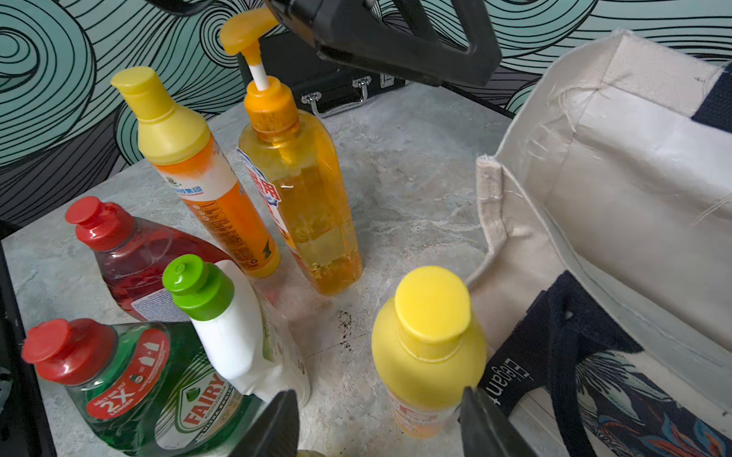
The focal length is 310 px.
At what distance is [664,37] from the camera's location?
1.211 ft

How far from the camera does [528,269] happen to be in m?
0.203

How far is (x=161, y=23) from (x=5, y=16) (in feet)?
0.607

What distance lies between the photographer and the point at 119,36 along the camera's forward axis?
20.19 inches

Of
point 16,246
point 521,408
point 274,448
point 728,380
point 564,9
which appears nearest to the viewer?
point 274,448

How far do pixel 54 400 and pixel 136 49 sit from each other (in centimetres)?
49.9

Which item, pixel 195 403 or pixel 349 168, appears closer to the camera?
pixel 195 403

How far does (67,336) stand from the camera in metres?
0.157

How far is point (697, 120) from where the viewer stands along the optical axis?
184 mm

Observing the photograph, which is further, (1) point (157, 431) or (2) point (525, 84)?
(2) point (525, 84)

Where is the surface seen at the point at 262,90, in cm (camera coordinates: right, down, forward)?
(-7.2, -9.0, 21.9)

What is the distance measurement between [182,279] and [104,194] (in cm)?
48.1

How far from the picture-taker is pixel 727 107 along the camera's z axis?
175 mm

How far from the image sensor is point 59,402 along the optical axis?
0.342 m

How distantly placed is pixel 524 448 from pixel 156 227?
10.54 inches

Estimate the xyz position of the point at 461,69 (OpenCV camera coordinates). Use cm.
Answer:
(4.3, -6.6, 13.8)

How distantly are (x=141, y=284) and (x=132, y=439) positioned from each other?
0.097 m

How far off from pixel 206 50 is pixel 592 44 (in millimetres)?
647

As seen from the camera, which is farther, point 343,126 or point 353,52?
point 343,126

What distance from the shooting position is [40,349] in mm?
154

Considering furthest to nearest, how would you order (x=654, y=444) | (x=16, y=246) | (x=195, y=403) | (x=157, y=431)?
(x=16, y=246), (x=195, y=403), (x=157, y=431), (x=654, y=444)

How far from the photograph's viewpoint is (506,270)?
21.6 cm

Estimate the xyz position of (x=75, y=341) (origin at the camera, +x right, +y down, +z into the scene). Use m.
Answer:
(-0.148, 0.054, 0.162)
